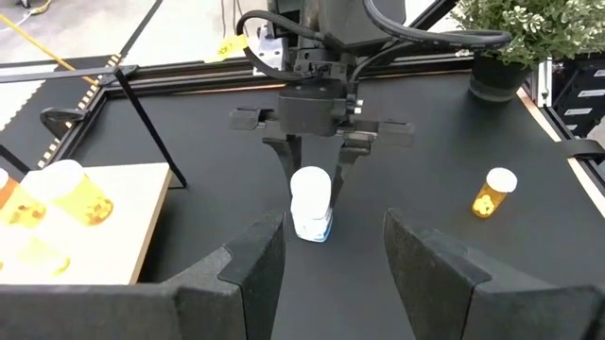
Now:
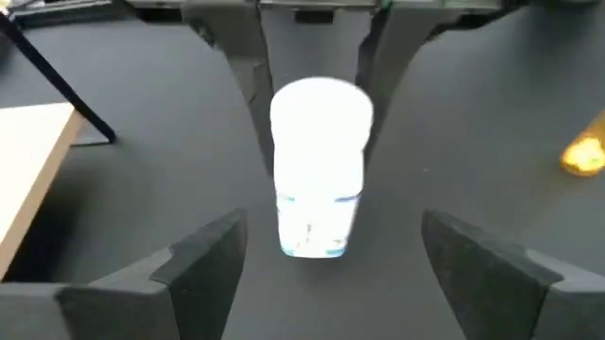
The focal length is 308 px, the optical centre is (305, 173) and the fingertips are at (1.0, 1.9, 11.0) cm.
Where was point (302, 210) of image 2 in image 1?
[308, 231]
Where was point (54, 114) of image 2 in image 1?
[157, 171]
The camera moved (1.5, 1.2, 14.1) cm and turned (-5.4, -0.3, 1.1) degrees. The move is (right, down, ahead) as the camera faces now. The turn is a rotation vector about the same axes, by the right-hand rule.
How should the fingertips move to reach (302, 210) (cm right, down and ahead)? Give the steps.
Match in image 1: (308, 231)
Lens distortion: small
With the camera's turn undone = (308, 231) rotated by (5.4, 0.3, -1.1) degrees = (310, 201)
Disparity in y = 201 - 210 = -9 px, too small to triangulate
Depth by eye ≈ 12.1 cm
Right of the camera = (x - centre x) * depth / focal length = (302 - 305) * 12.1 / 308 = -0.1 cm
Down from the camera = (y - centre y) * depth / focal length = (210 - 173) * 12.1 / 308 = 1.5 cm
From the fingertips = (right, down, depth) - fingertips = (-0.1, 1.5, 12.1) - (1.0, 1.9, 11.0) = (-1.1, -0.4, 1.1) cm
If I closed now, would that point be between the fingertips? maybe
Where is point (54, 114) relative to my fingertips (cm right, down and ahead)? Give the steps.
Match in image 1: (157, 171)
Lens distortion: small
With the camera's turn undone = (157, 171) rotated by (5.4, 0.3, -1.1) degrees = (158, 145)
Disparity in x = 158 - 54 = 104 px
Pixels from centre = 158 - 305 = -147 px
Depth = (focal length * move right - pixels from centre * move ahead) / disparity = (308 * 1.5 - (-147) * 14.1) / 104 = (462 - (-2072.7)) / 104 = 2534.7 / 104 = 24.4 cm
Right of the camera ≈ -20.2 cm
Down from the camera ≈ -4.7 cm
From the fingertips = (right, down, depth) - fingertips = (-20.2, -4.7, 24.4) - (1.0, 1.9, 11.0) = (-21.2, -6.6, 13.4) cm
If I closed now, would that point be between the fingertips? no
